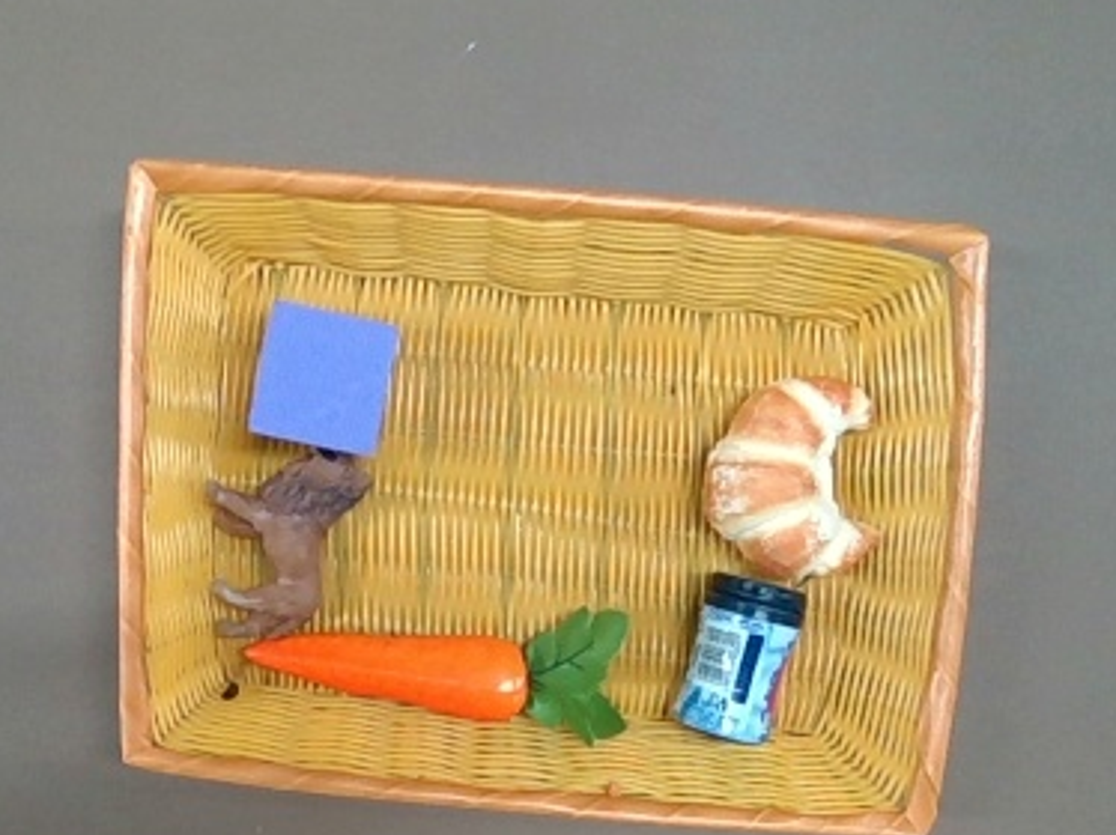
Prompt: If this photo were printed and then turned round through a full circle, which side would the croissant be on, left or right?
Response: right

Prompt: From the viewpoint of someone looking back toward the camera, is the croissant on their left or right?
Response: left

